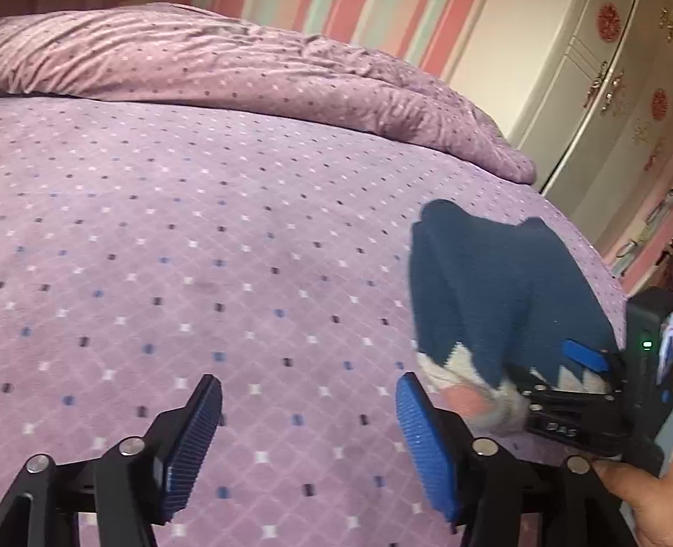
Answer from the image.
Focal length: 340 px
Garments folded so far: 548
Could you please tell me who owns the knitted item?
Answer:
Sorry, I can't tell from the photo.
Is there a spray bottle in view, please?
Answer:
No, I don't see a spray bottle in the photo.
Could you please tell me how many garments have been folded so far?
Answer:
548 garments.
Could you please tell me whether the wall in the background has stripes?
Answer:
Yes, it does.
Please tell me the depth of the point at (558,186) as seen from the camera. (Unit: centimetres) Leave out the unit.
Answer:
143.9
